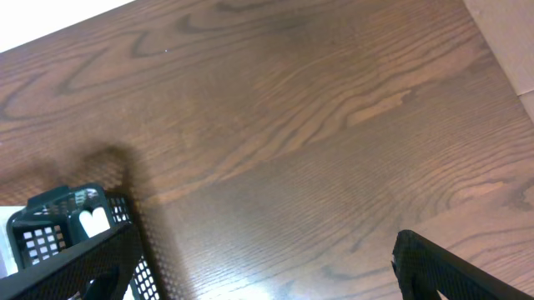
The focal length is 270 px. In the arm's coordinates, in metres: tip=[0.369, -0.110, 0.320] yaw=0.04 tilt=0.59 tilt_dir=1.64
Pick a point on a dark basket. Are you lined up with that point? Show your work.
Dark basket: at (45, 229)
Going straight down, the gripper lands at: (269, 205)
Gap right in the image ≈ -0.316 m
Gap up in the image ≈ -0.033 m
Image right, in the arm's axes = (cos(yaw), sin(yaw)) = (cos(0.04), sin(0.04)) = (0.999, 0.040)
Image up, in the arm's axes = (-sin(yaw), cos(yaw)) = (-0.040, 0.999)
Move = gap right × image right + gap up × image up = -0.316 × (0.999, 0.040) + (-0.033) × (-0.040, 0.999) = (-0.314, -0.046) m
New position = tip + move = (0.369, -0.110) + (-0.314, -0.046) = (0.055, -0.156) m
Distance to move = √((-0.314)² + (-0.046)²) = 0.317 m
Lined up (within 0.02 m)? 0.317 ≥ 0.02, so no
